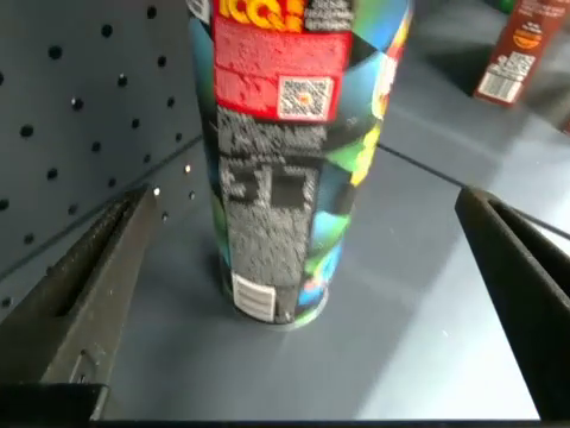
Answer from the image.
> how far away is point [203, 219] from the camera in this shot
0.265 m.
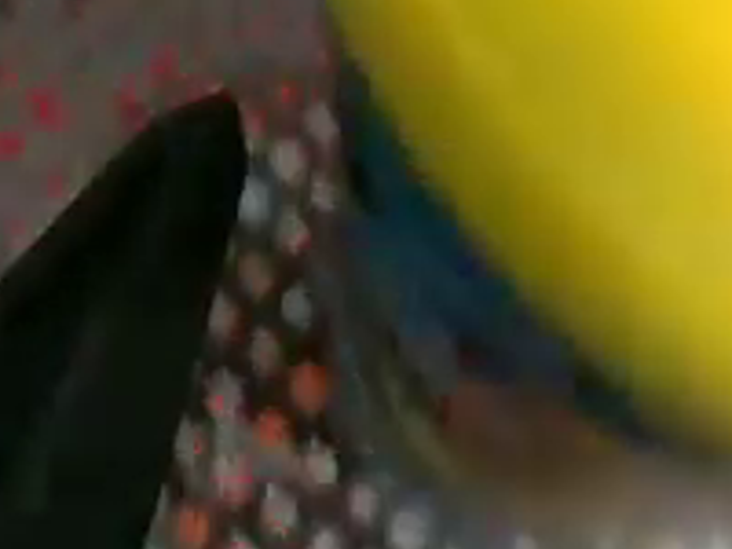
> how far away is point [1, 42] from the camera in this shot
0.286 m.
